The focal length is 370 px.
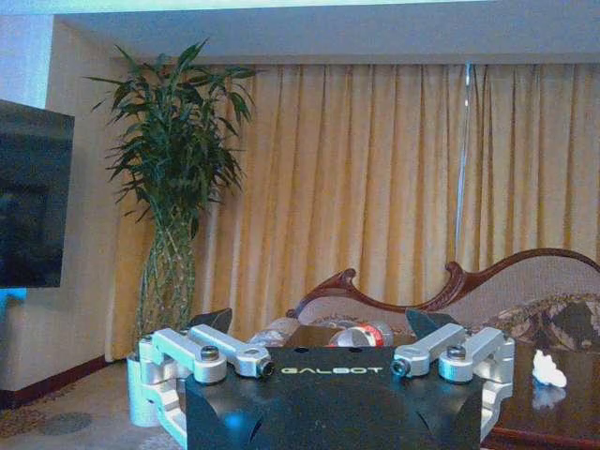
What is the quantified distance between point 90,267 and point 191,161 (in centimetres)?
120.7

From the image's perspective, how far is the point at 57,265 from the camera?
1.954 metres

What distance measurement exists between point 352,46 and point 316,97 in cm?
46.0

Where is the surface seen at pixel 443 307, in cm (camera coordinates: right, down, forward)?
(75.9, 41.9, 197.2)

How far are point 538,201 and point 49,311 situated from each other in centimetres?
322.5

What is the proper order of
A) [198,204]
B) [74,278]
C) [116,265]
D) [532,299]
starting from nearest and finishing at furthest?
[532,299], [198,204], [74,278], [116,265]

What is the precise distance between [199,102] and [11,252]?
1.262m

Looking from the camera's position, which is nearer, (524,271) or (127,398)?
(524,271)

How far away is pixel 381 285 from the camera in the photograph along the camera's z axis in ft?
8.368

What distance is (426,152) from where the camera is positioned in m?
2.557

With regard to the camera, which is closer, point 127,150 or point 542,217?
point 127,150

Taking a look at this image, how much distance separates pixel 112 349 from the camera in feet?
9.044

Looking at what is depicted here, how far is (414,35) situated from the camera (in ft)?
7.099

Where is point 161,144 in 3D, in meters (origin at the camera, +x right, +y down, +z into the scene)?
(-0.750, -0.454, 1.963)

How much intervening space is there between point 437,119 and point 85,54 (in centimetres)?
239.8

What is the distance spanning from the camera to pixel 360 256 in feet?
8.424

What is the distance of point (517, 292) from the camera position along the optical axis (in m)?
1.873

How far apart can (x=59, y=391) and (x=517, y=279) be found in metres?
2.771

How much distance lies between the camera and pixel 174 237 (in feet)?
6.870

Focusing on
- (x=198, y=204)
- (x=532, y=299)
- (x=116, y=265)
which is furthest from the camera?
(x=116, y=265)

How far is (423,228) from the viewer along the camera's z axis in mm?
2524

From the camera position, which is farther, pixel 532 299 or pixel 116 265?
pixel 116 265

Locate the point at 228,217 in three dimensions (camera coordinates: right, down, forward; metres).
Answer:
(-0.545, -0.094, 2.724)
